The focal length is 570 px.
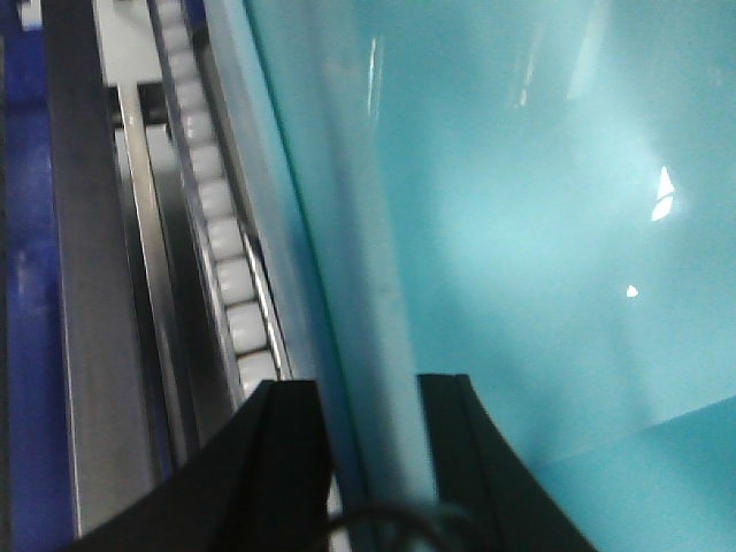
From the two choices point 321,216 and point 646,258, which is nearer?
point 321,216

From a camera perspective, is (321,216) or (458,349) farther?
(458,349)

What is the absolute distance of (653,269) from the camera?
22.1 cm

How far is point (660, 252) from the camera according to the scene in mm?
221

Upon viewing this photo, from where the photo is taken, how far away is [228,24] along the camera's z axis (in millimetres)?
101

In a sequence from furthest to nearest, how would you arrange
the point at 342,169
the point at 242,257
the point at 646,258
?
1. the point at 242,257
2. the point at 646,258
3. the point at 342,169

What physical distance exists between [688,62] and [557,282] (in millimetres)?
97

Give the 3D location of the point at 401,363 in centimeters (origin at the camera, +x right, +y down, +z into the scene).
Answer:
(0.6, 1.4, 7.2)

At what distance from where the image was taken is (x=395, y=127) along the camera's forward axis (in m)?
0.239

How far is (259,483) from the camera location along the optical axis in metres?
0.078

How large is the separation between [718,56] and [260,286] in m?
0.269

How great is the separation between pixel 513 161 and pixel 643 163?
0.161 feet

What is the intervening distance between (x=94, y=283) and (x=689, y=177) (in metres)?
0.308

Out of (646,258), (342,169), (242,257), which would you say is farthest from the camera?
(242,257)

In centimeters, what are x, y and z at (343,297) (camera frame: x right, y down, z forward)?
(-0.1, 0.6, 7.3)

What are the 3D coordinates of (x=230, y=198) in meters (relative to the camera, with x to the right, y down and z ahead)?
(-0.089, -0.037, 0.413)

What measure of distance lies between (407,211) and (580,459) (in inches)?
4.71

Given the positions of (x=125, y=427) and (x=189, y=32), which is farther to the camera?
(x=189, y=32)

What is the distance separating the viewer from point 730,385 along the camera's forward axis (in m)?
0.226

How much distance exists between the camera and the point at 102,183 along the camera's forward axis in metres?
0.379

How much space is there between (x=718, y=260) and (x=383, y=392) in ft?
0.659

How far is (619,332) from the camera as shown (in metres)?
0.220

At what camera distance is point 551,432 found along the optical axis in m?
0.227
